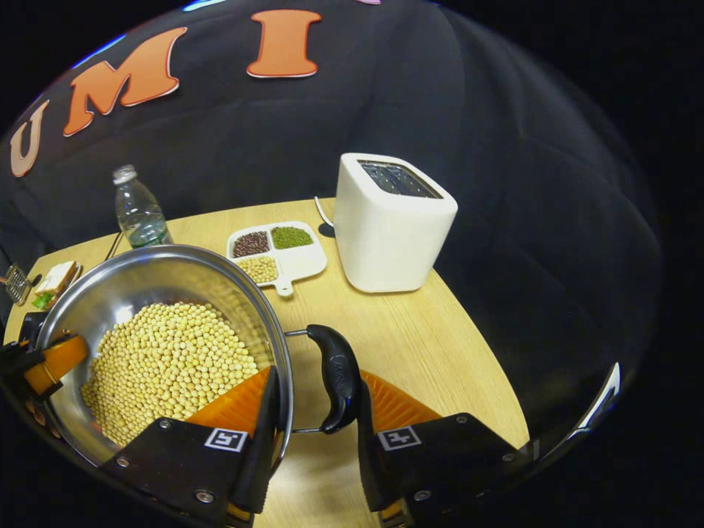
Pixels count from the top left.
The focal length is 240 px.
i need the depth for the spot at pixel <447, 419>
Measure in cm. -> 6.6 centimeters
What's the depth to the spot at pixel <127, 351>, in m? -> 0.136 meters
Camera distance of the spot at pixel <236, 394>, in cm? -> 8.8 centimeters
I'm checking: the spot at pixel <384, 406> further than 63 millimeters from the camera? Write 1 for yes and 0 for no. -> 1
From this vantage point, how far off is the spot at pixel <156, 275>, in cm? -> 17.8 centimeters
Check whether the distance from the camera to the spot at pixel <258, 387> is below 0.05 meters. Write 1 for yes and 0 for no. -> 0
